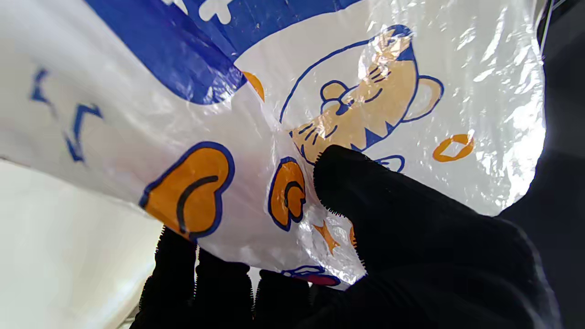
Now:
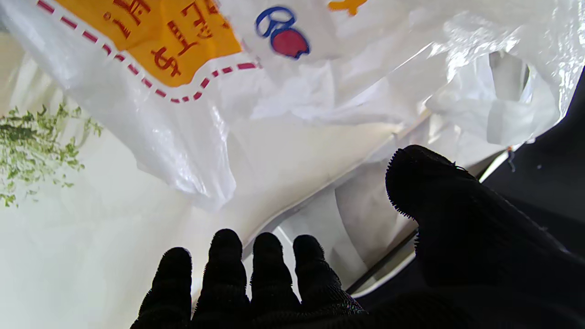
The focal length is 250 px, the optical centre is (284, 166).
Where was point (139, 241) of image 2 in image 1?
[77, 217]
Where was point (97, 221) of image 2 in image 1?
[15, 200]
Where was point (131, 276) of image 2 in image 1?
[80, 254]
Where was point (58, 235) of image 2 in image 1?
out of view
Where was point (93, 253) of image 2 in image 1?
[23, 235]
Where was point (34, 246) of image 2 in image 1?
out of view
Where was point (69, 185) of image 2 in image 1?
out of view
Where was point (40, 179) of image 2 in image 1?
out of view
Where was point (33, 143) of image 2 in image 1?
out of view
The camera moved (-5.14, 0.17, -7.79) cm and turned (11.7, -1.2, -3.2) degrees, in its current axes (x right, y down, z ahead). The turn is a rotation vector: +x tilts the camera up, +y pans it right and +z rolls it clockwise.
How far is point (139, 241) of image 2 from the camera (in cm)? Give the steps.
Match in image 1: (77, 217)
Lens distortion: small
With the camera's turn undone = (77, 217) rotated by (-11.7, 1.2, 3.2) degrees = (70, 259)
Parallax in x = 70 - 139 = -69 px
Pixels from centre = 70 - 284 = -214 px
Depth = (focal length * move right - pixels from centre * move ahead) / parallax = (250 * (-5.14) - (-214) * (-7.79)) / (-69) = (-1285 - 1667.06) / (-69) = -2952.06 / (-69) = 42.8 cm
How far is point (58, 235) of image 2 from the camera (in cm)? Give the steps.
Match in image 1: out of view, so can't triangulate
Depth by eye: about 37.4 cm
